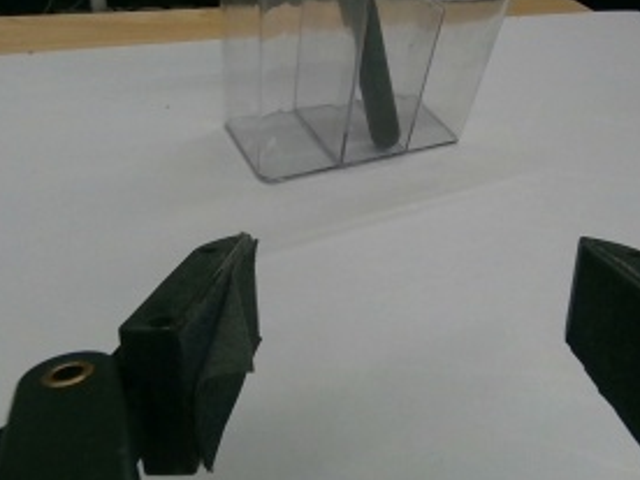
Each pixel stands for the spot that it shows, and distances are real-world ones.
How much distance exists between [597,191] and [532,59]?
0.17 m

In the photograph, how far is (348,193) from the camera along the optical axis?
9.86 inches

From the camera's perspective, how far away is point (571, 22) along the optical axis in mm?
481

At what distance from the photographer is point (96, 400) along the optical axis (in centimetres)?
6.3

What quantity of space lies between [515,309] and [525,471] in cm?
7.0

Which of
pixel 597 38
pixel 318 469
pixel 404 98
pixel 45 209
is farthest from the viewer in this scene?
pixel 597 38

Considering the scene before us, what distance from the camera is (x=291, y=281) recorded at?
0.20 metres

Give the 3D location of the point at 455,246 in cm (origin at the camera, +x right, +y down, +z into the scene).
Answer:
(6.4, 0.3, 23.2)

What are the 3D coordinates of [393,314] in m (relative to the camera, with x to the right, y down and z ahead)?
(0.029, 0.030, 0.199)

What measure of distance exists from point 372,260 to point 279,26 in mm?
101

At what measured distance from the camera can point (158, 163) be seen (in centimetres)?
25.0

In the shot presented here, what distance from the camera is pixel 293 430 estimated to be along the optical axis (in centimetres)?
16.1

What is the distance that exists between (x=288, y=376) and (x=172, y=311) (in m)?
0.11

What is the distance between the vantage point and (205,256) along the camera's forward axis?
91mm

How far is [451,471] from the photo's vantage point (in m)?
0.16

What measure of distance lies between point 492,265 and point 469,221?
3.0cm

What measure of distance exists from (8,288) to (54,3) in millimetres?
1821

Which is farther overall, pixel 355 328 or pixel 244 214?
pixel 244 214

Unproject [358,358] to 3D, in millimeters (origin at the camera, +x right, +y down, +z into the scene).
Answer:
(14, 43, 183)

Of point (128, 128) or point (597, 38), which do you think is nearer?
point (128, 128)

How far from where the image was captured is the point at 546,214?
0.847 ft

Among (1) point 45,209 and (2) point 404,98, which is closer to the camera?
(1) point 45,209

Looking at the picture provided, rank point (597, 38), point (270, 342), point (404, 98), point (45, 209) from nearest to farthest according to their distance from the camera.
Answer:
point (270, 342), point (45, 209), point (404, 98), point (597, 38)
